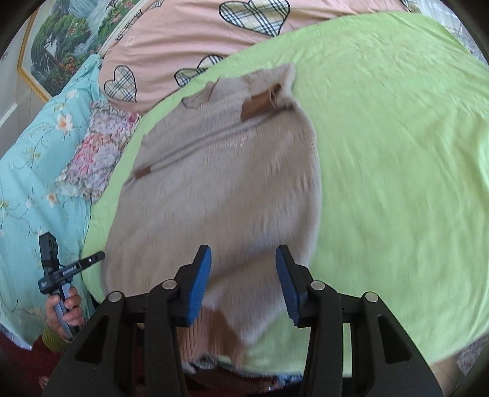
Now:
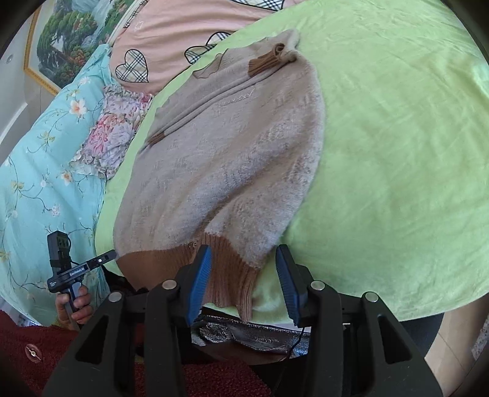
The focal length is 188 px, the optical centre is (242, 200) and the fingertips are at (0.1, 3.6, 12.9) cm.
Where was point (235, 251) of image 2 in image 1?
[232, 324]
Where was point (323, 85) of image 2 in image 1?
[322, 157]
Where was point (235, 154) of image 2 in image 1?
[227, 226]
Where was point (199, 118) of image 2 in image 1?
[187, 163]
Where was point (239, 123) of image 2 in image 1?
[230, 181]
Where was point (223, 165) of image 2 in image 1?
[216, 235]
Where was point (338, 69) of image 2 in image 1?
[339, 134]
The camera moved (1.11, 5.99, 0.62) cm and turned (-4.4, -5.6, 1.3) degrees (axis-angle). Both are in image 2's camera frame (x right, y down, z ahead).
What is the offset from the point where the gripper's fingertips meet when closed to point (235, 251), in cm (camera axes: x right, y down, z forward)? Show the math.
Same point in image 1: (232, 324)
Lens distortion: too large to triangulate
Depth ≈ 13.3 cm
Right of the camera = (x - centre x) * depth / focal length = (235 - 242) * 13.3 / 188 = -0.5 cm
Down from the camera = (y - centre y) * depth / focal length = (251 - 200) * 13.3 / 188 = 3.6 cm
From the fingertips = (right, down, depth) - fingertips = (-0.5, 3.6, 13.3) - (0.1, 3.6, 12.9) = (-0.6, 0.0, 0.4) cm
Is that point where the fingertips would close? yes
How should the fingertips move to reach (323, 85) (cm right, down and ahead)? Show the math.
Same point in image 1: (322, 157)
Lens distortion: too large to triangulate
Depth ≈ 15.0 cm
Right of the camera ≈ 8.2 cm
Down from the camera ≈ -11.6 cm
From the fingertips = (right, down, depth) - fingertips = (8.2, -11.6, 15.0) - (0.1, 3.6, 12.9) = (8.1, -15.2, 2.1) cm
Is that point where the fingertips would close? no
